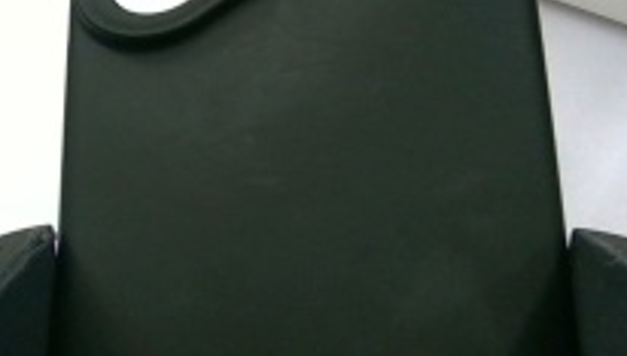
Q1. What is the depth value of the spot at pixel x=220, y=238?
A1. 3.4 in

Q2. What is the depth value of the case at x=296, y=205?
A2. 3.4 in

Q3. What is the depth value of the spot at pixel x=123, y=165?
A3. 3.5 in

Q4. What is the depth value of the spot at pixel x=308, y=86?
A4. 3.6 in

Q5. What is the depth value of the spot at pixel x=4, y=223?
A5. 8.4 in

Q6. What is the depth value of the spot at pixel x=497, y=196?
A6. 3.5 in

